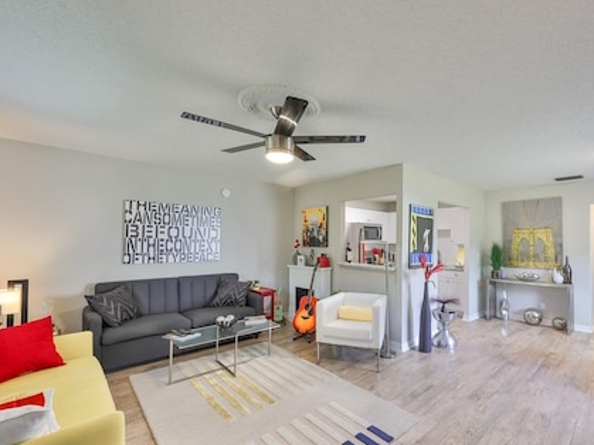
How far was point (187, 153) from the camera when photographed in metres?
3.99

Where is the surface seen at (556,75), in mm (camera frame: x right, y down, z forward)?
(1593, -895, 1644)

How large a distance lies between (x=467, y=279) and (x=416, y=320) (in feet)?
5.75

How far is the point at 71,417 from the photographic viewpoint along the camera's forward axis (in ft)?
6.29

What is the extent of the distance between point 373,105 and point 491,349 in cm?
343

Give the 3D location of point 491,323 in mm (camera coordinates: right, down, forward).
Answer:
(3380, 1753, 4647)

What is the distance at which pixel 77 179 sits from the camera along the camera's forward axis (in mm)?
4226

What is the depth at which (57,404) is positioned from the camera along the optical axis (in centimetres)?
205

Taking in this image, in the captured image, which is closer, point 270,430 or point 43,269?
point 270,430

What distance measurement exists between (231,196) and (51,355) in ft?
10.0

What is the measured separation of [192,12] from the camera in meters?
1.55

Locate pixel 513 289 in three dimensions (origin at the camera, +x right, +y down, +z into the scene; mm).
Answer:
(3991, 1233, 4877)

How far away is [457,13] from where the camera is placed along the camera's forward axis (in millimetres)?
1311

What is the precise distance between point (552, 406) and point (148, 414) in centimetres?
334

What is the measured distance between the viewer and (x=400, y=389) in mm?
2687

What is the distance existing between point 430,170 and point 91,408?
13.6ft

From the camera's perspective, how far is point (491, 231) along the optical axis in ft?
17.3

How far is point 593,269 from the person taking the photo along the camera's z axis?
425 cm

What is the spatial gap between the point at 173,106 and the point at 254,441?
2.55 metres

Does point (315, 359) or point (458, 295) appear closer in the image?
point (315, 359)

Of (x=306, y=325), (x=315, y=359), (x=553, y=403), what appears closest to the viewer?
(x=553, y=403)

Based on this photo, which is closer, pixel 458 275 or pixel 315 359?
pixel 315 359

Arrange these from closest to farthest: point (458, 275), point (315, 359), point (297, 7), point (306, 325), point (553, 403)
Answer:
point (297, 7)
point (553, 403)
point (315, 359)
point (306, 325)
point (458, 275)
